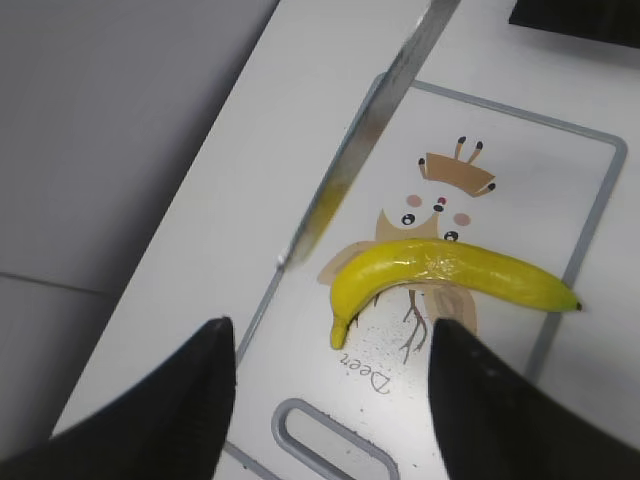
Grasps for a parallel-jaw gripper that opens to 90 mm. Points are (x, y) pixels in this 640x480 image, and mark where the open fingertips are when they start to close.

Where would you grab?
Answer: [[423, 230], [439, 302]]

